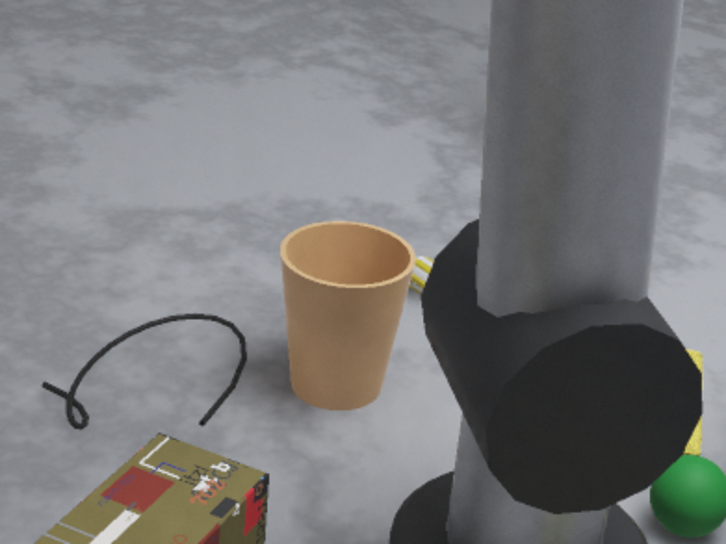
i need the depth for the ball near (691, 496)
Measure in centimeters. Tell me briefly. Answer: Estimated at 72.2 cm.
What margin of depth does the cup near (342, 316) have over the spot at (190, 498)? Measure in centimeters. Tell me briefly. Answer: 32.3 cm more distance.
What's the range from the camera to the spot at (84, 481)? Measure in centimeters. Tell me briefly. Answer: Its depth is about 75.3 cm.
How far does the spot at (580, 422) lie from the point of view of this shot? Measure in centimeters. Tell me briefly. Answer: 58.4 cm or so.
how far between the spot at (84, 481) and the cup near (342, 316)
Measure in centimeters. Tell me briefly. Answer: Around 15.8 cm.
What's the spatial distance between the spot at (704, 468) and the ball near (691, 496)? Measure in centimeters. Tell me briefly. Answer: 1.7 cm or so.
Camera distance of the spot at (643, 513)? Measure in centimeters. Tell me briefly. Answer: Approximately 76.1 cm.
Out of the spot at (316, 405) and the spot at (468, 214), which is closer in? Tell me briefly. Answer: The spot at (316, 405), by the look of it.
